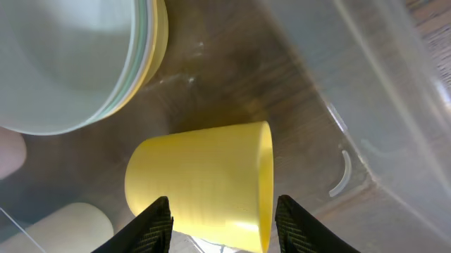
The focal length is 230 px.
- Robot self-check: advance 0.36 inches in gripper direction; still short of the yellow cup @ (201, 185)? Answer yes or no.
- yes
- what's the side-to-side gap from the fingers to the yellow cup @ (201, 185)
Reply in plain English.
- 0.5 inches left, approximately.
